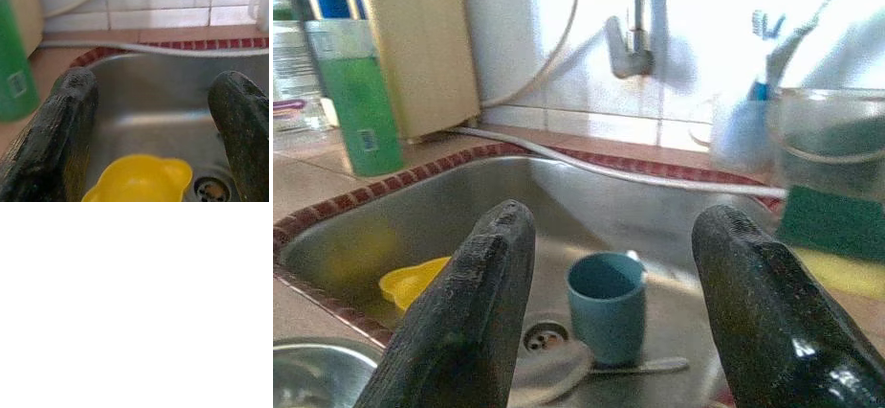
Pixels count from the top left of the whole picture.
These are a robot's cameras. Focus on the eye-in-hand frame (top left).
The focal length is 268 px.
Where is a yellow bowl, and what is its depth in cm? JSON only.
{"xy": [136, 191], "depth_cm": 34.5}
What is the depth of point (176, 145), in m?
0.448
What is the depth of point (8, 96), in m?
0.282
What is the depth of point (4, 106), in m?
0.285
